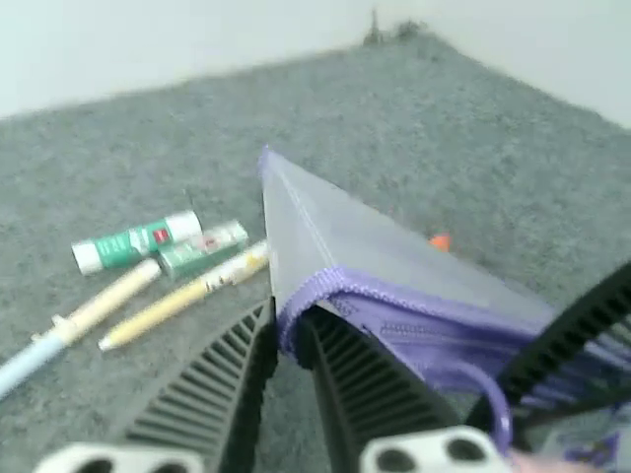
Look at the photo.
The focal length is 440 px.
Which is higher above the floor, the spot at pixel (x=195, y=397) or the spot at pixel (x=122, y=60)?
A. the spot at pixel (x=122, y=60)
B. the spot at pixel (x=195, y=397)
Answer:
B
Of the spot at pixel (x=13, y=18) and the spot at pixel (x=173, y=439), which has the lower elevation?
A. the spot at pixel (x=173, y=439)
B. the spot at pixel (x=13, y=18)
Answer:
B
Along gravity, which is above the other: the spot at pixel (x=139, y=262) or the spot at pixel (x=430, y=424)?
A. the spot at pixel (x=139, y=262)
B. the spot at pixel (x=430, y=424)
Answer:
B
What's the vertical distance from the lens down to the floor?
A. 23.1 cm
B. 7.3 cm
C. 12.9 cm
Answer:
A
